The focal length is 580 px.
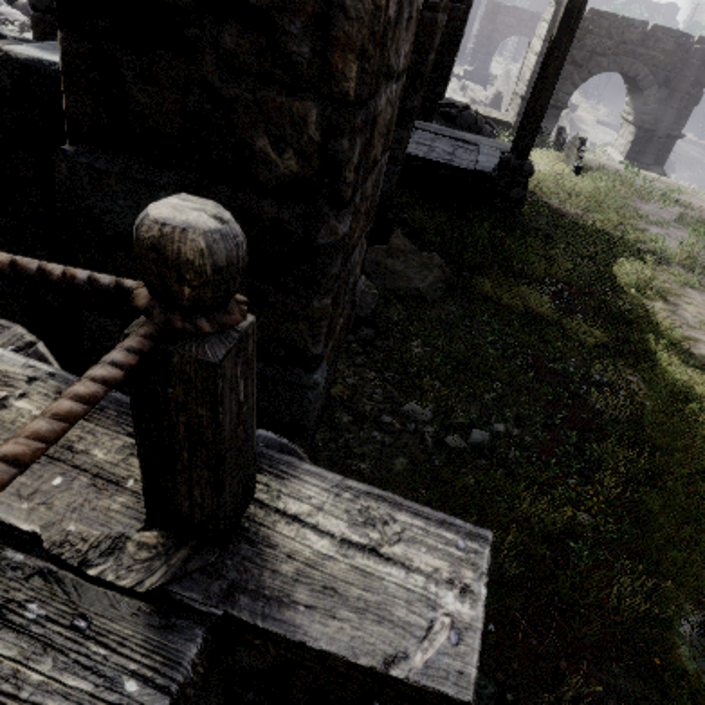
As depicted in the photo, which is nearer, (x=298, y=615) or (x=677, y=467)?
(x=298, y=615)

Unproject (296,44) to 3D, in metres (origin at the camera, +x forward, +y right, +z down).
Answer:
(2.38, -0.23, -1.21)

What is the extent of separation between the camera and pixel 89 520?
4.39 feet

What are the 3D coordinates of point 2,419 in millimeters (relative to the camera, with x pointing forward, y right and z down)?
(1501, -934, 184)

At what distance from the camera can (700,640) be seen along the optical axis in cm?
364

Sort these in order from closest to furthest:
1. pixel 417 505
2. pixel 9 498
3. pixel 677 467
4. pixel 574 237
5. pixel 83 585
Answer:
pixel 83 585 < pixel 9 498 < pixel 417 505 < pixel 677 467 < pixel 574 237

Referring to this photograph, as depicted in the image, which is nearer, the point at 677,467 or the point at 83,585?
the point at 83,585

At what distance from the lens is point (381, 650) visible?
4.12 ft

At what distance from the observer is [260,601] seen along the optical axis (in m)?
1.29

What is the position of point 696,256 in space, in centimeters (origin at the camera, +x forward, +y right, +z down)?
(1051, 605, -163)

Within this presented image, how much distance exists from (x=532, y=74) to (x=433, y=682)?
30427mm

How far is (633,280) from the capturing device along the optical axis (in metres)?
8.96

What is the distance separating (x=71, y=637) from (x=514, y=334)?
6283 mm

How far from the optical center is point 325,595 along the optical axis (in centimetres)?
133

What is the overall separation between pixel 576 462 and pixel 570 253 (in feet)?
19.2

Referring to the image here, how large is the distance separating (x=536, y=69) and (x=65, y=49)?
94.8 feet

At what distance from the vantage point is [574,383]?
6.22m

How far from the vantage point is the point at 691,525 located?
442 cm

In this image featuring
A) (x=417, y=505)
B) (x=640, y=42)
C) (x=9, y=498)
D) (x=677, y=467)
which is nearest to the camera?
(x=9, y=498)

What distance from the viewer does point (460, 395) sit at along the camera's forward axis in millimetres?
5295

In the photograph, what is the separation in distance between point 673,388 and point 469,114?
588 inches

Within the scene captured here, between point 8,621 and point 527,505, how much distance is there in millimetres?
3901
